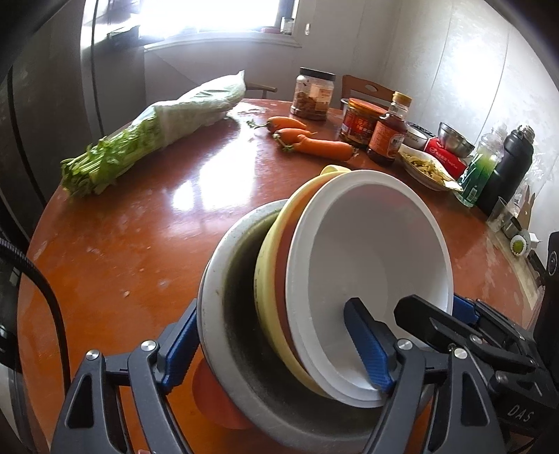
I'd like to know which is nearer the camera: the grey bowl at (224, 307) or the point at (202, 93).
grey bowl at (224, 307)
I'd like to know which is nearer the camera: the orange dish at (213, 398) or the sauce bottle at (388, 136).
orange dish
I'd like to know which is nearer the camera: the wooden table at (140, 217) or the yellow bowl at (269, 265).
yellow bowl
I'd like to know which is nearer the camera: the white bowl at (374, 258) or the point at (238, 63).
white bowl at (374, 258)
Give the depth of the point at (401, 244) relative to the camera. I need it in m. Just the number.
0.116
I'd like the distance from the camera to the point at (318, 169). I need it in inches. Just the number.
12.0
